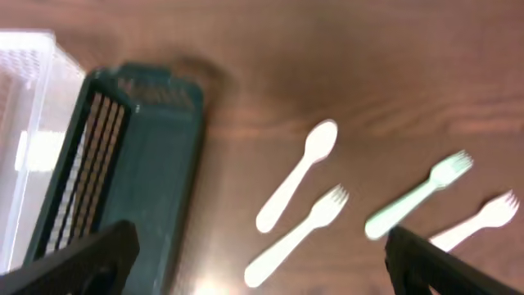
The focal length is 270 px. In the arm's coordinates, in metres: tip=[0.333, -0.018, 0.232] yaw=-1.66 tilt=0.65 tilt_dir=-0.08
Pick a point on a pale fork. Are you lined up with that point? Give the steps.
Pale fork: pixel (453, 166)
Spot straight below the gripper: (262, 216)
Gap right in the image ≈ 0.249 m
Gap up in the image ≈ 0.063 m
Image right, in the arm's axes = (cos(yaw), sin(yaw)) = (cos(-1.66), sin(-1.66)) = (-0.089, -0.996)
Image up, in the arm's axes = (-sin(yaw), cos(yaw)) = (0.996, -0.089)
Move = gap right × image right + gap up × image up = 0.249 × (-0.089, -0.996) + 0.063 × (0.996, -0.089) = (0.041, -0.254) m
Goal = tip + move = (0.333, -0.018) + (0.041, -0.254) = (0.374, -0.272) m
Distance to move = √(0.041² + (-0.254)²) = 0.257 m
Lined up (within 0.02 m)? 0.257 ≥ 0.02, so no
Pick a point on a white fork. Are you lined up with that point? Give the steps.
White fork: pixel (328, 206)
Spot straight below the gripper: (262, 216)
Gap right in the image ≈ 0.083 m
Gap up in the image ≈ 0.013 m
Image right, in the arm's axes = (cos(yaw), sin(yaw)) = (cos(-1.66), sin(-1.66)) = (-0.089, -0.996)
Image up, in the arm's axes = (-sin(yaw), cos(yaw)) = (0.996, -0.089)
Move = gap right × image right + gap up × image up = 0.083 × (-0.089, -0.996) + 0.013 × (0.996, -0.089) = (0.006, -0.084) m
Goal = tip + move = (0.333, -0.018) + (0.006, -0.084) = (0.339, -0.102) m
Distance to move = √(0.006² + (-0.084)²) = 0.084 m
Lined up (within 0.02 m)? 0.084 ≥ 0.02, so no
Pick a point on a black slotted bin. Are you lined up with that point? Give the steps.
Black slotted bin: pixel (123, 177)
Spot straight below the gripper: (262, 216)
Gap right in the image ≈ -0.180 m
Gap up in the image ≈ 0.048 m
Image right, in the arm's axes = (cos(yaw), sin(yaw)) = (cos(-1.66), sin(-1.66)) = (-0.089, -0.996)
Image up, in the arm's axes = (-sin(yaw), cos(yaw)) = (0.996, -0.089)
Move = gap right × image right + gap up × image up = -0.180 × (-0.089, -0.996) + 0.048 × (0.996, -0.089) = (0.064, 0.175) m
Goal = tip + move = (0.333, -0.018) + (0.064, 0.175) = (0.397, 0.157) m
Distance to move = √(0.064² + 0.175²) = 0.186 m
Lined up (within 0.02 m)? 0.186 ≥ 0.02, so no
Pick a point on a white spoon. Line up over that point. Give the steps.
White spoon: pixel (321, 139)
Spot straight below the gripper: (262, 216)
Gap right in the image ≈ 0.077 m
Gap up in the image ≈ 0.097 m
Image right, in the arm's axes = (cos(yaw), sin(yaw)) = (cos(-1.66), sin(-1.66)) = (-0.089, -0.996)
Image up, in the arm's axes = (-sin(yaw), cos(yaw)) = (0.996, -0.089)
Move = gap right × image right + gap up × image up = 0.077 × (-0.089, -0.996) + 0.097 × (0.996, -0.089) = (0.090, -0.085) m
Goal = tip + move = (0.333, -0.018) + (0.090, -0.085) = (0.423, -0.103) m
Distance to move = √(0.090² + (-0.085)²) = 0.124 m
Lined up before the move (within 0.02 m)? 0.124 ≥ 0.02, so no
